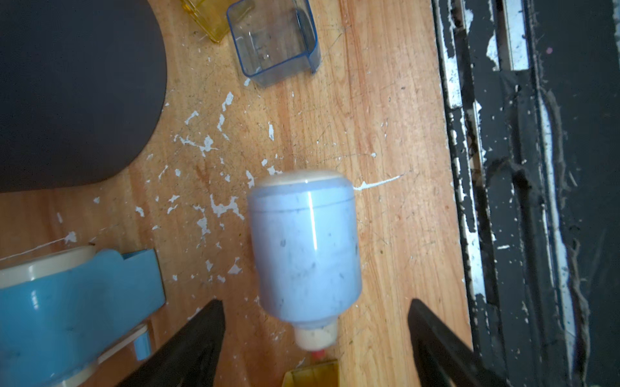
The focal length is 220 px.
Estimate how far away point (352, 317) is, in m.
0.18
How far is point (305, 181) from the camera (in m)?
0.09
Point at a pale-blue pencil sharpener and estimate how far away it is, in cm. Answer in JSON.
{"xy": [306, 248], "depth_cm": 9.2}
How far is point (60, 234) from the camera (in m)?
0.20
